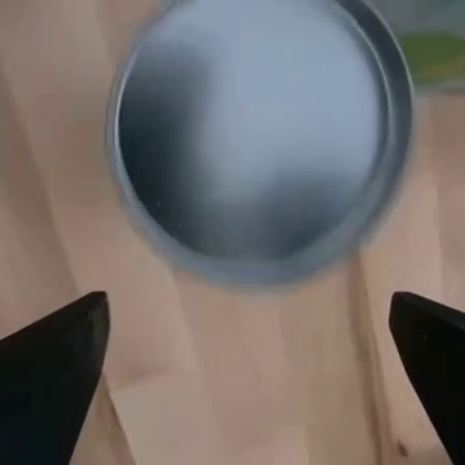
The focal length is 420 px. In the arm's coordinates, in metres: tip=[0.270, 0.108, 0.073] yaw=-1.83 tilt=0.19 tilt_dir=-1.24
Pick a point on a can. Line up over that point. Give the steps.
Can: pixel (261, 110)
Spot straight below the gripper: (211, 229)
Offset right in the image ~ -0.005 m (as if seen from straight overhead; perspective puts the point's pixel right of the landing spot)
Offset up in the image ~ 0.048 m
Image right, in the arm's axes = (cos(yaw), sin(yaw)) = (cos(-1.83), sin(-1.83)) = (-0.256, -0.967)
Image up, in the arm's axes = (-sin(yaw), cos(yaw)) = (0.967, -0.256)
Move = offset right * image right + offset up * image up = -0.005 * (-0.256, -0.967) + 0.048 * (0.967, -0.256) = (0.048, -0.007) m
Goal = tip + move = (0.270, 0.108) + (0.048, -0.007) = (0.318, 0.101) m
Distance to move = sqrt(0.048**2 + (-0.007)**2) = 0.049 m
Already lined up (within 0.02 m)? 0.049 >= 0.02, so no
